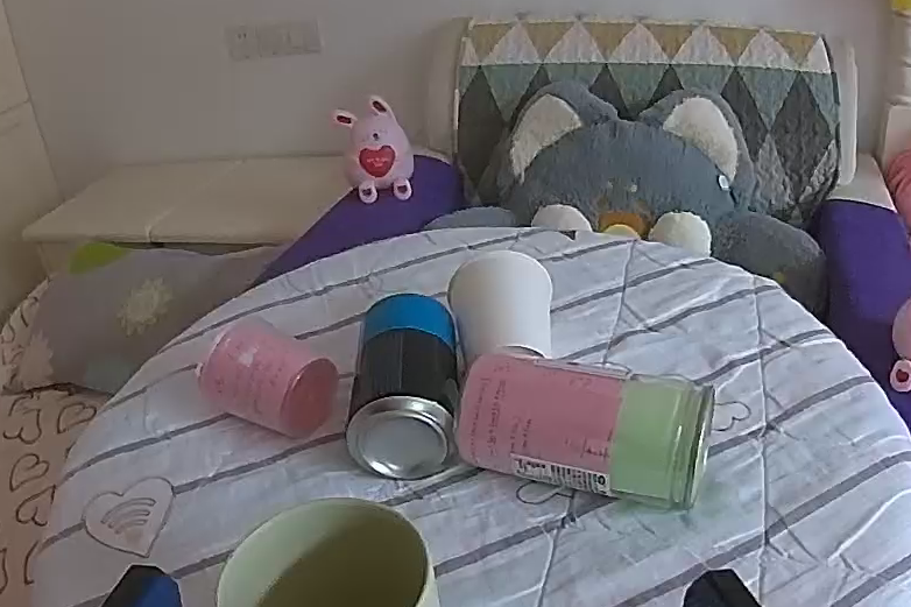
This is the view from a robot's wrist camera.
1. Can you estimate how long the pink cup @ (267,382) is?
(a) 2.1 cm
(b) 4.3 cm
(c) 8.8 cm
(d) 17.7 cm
(c)
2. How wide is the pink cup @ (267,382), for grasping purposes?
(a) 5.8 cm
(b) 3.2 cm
(a)
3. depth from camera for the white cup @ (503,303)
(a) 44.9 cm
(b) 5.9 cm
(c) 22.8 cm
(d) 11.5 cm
(a)
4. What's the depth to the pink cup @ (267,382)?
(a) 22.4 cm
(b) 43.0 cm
(b)
